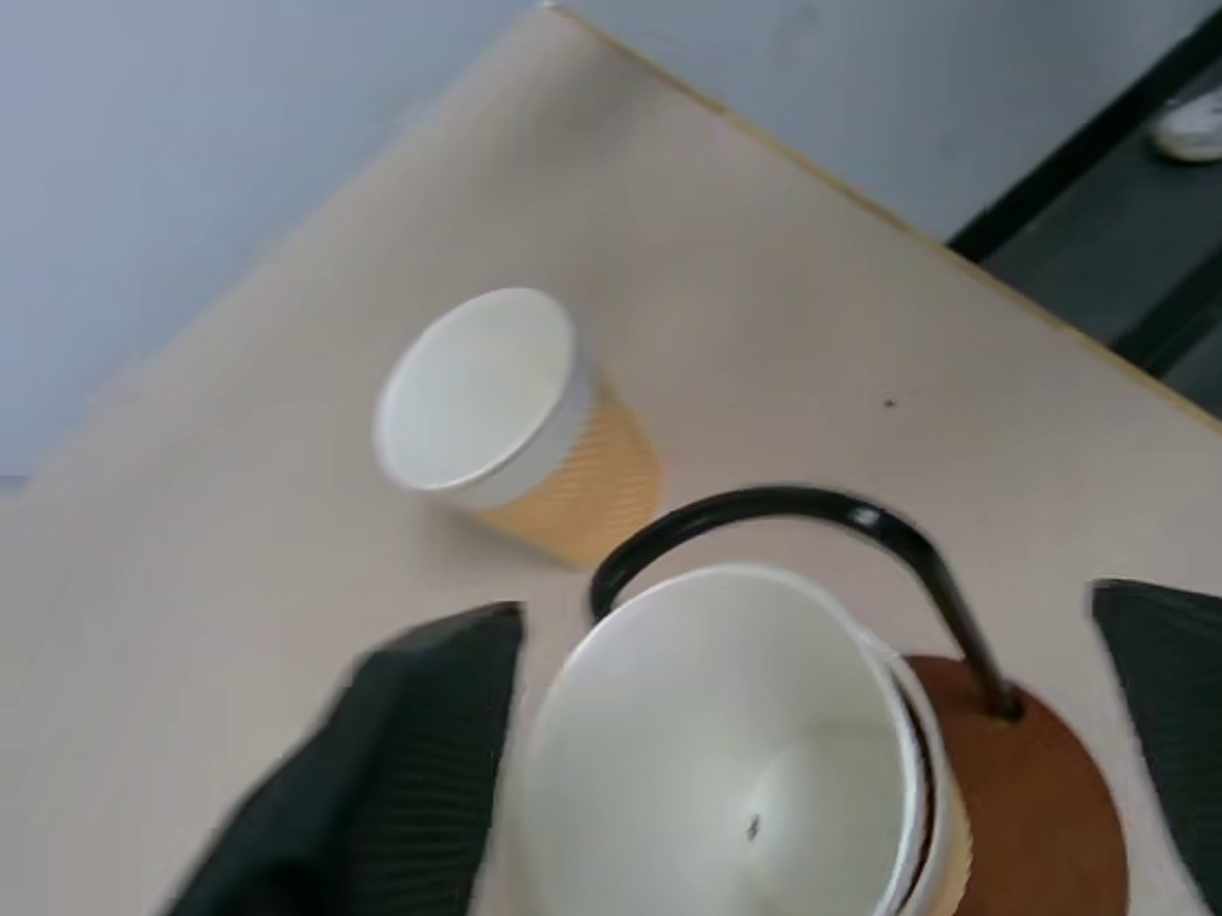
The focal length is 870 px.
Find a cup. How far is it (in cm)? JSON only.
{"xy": [472, 412], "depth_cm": 26.9}
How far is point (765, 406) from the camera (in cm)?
31.1
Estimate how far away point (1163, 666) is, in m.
0.09
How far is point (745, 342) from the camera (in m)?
0.33
